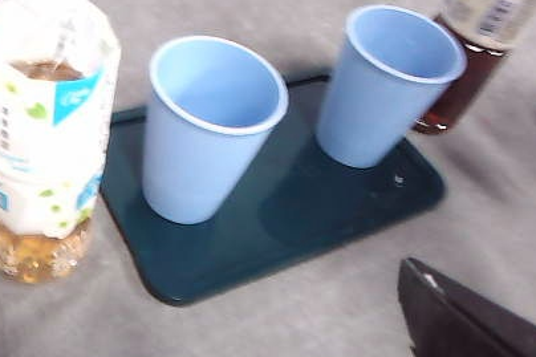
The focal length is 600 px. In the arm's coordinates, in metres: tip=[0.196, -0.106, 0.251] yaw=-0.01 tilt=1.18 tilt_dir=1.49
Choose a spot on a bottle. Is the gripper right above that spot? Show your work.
Bottle: pixel (47, 47)
Where the gripper would land: below the image
Error right in the image ~ -0.050 m
Error up in the image ~ 0.145 m
Image right, in the arm's axes = (cos(yaw), sin(yaw)) = (cos(-0.01), sin(-0.01)) = (1.000, -0.010)
Image up, in the arm's axes = (-sin(yaw), cos(yaw)) = (0.010, 1.000)
Move = error right * image right + error up * image up = -0.050 * (1.000, -0.010) + 0.145 * (0.010, 1.000) = (-0.049, 0.145) m
New position = tip + move = (0.196, -0.106) + (-0.049, 0.145) = (0.147, 0.039) m
Distance to move = sqrt((-0.049)**2 + 0.145**2) = 0.153 m
Lined up (within 0.02 m)? 0.153 >= 0.02, so no
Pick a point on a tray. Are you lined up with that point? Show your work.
Tray: pixel (297, 206)
Where the gripper would land: below the image
Error right in the image ~ 0.122 m
Error up in the image ~ 0.218 m
Image right, in the arm's axes = (cos(yaw), sin(yaw)) = (cos(-0.01), sin(-0.01)) = (1.000, -0.010)
Image up, in the arm's axes = (-sin(yaw), cos(yaw)) = (0.010, 1.000)
Move = error right * image right + error up * image up = 0.122 * (1.000, -0.010) + 0.218 * (0.010, 1.000) = (0.124, 0.217) m
New position = tip + move = (0.196, -0.106) + (0.124, 0.217) = (0.320, 0.111) m
Distance to move = sqrt(0.124**2 + 0.217**2) = 0.250 m
Lined up (within 0.02 m)? 0.250 >= 0.02, so no
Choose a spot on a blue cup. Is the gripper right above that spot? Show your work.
Blue cup: pixel (218, 101)
Where the gripper would land: below the image
Error right in the image ~ 0.049 m
Error up in the image ~ 0.240 m
Image right, in the arm's axes = (cos(yaw), sin(yaw)) = (cos(-0.01), sin(-0.01)) = (1.000, -0.010)
Image up, in the arm's axes = (-sin(yaw), cos(yaw)) = (0.010, 1.000)
Move = error right * image right + error up * image up = 0.049 * (1.000, -0.010) + 0.240 * (0.010, 1.000) = (0.051, 0.240) m
New position = tip + move = (0.196, -0.106) + (0.051, 0.240) = (0.247, 0.134) m
Distance to move = sqrt(0.051**2 + 0.240**2) = 0.245 m
Lined up (within 0.02 m)? 0.245 >= 0.02, so no
